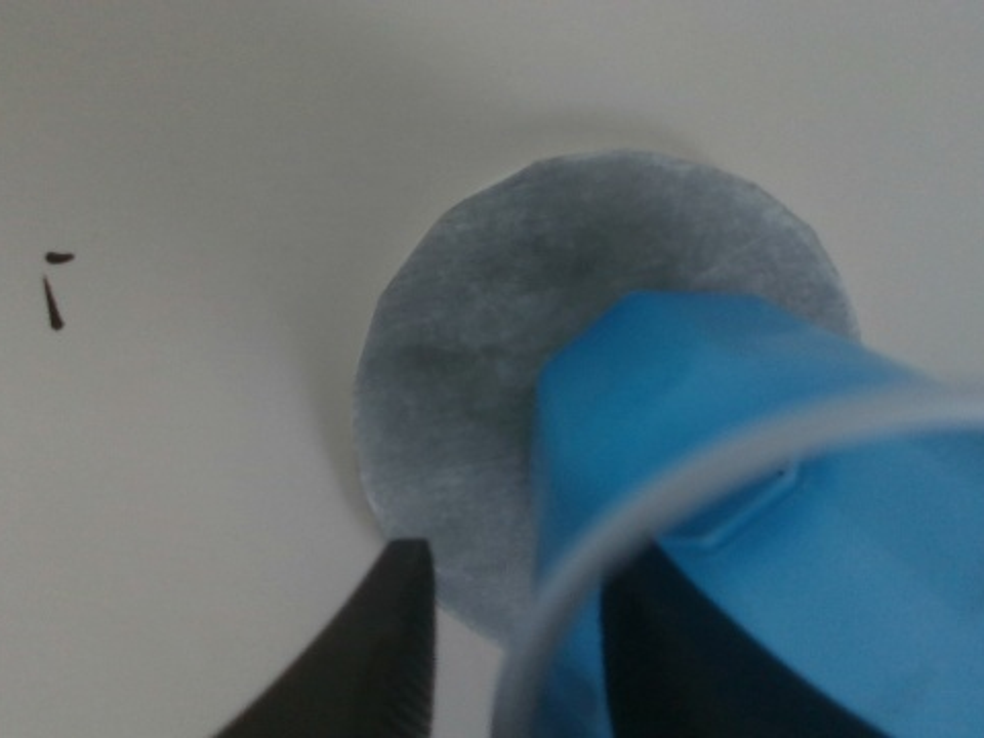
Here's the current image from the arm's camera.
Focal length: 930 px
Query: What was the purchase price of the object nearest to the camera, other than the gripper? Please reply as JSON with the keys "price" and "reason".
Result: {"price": null, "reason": "The purchase price cannot be determined from the photo."}
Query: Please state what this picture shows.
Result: The picture shows a blue, cup-like object with a pale rim beside dark gripper fingers, above a round grey disc on a whitish surface that bears two small dark marks.
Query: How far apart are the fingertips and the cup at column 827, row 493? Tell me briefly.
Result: About 0.067 metres.
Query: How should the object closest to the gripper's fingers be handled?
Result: It should be gripped gently at its rim or side, so that it is neither squeezed out of shape nor tipped over.
